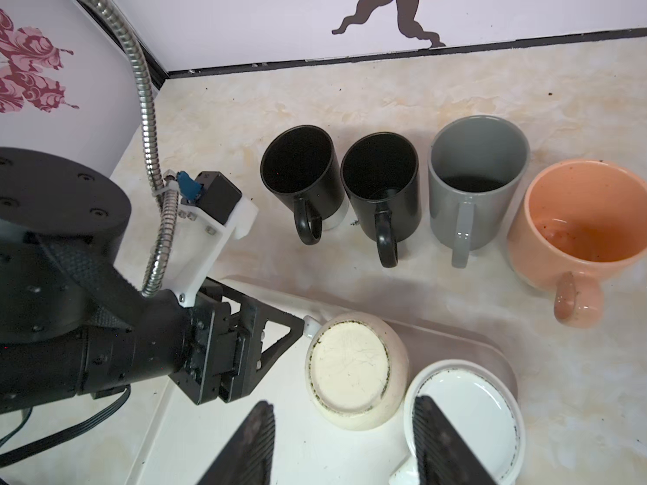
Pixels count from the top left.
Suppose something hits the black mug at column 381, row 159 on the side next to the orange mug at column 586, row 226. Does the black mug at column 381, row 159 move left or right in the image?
Left.
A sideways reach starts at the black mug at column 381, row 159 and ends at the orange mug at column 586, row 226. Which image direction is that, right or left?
Right.
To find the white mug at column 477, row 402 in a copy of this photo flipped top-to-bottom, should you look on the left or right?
Right.
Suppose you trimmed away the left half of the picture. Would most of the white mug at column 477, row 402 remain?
Yes.
